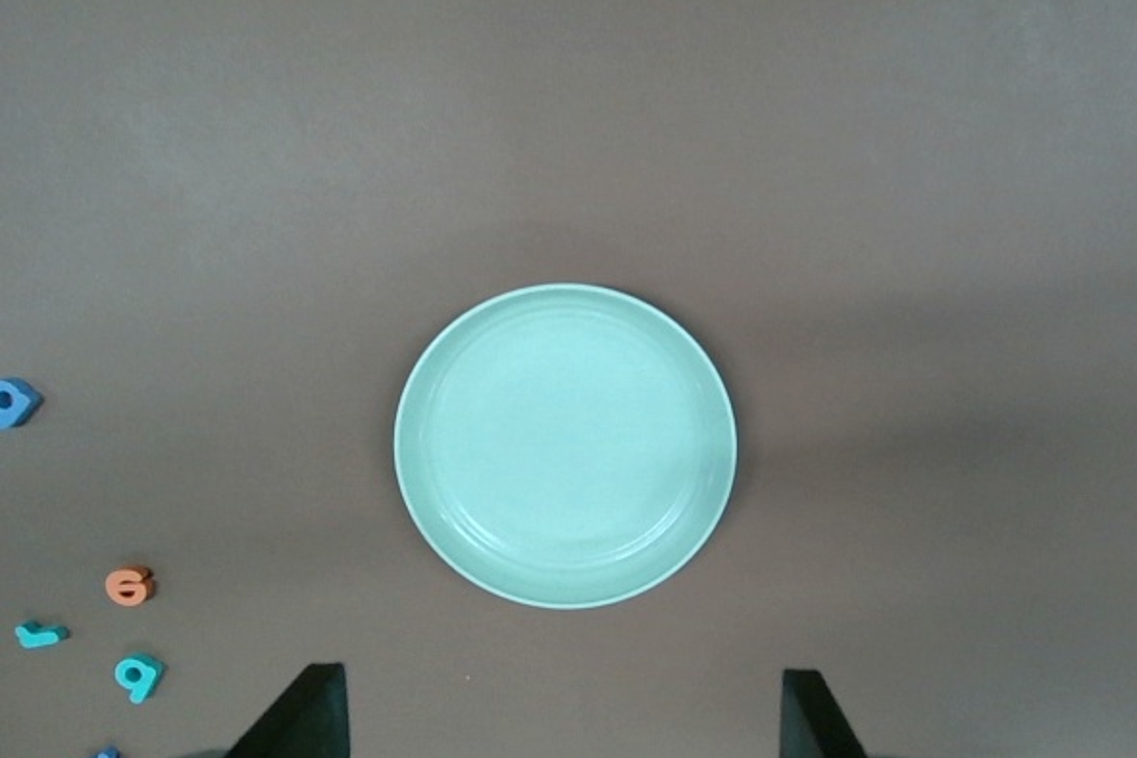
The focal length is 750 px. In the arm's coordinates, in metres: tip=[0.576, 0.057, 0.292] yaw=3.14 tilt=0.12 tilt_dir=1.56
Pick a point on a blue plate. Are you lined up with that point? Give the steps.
Blue plate: at (566, 426)
Going straight down, the gripper lands at: (597, 399)
Error right in the picture ~ -0.018 m
Error up in the picture ~ -0.016 m
Picture right, in the arm's axes = (cos(yaw), sin(yaw)) = (cos(3.14), sin(3.14)) = (-1.000, 0.002)
Picture up, in the arm's axes = (-sin(yaw), cos(yaw)) = (-0.002, -1.000)
Move = error right * picture right + error up * picture up = -0.018 * (-1.000, 0.002) + (-0.016) * (-0.002, -1.000) = (0.018, 0.016) m
New position = tip + move = (0.576, 0.057) + (0.018, 0.016) = (0.594, 0.073) m
Length of the move = sqrt(0.018**2 + 0.016**2) = 0.024 m
Lined up (within 0.02 m)? 0.024 >= 0.02, so no
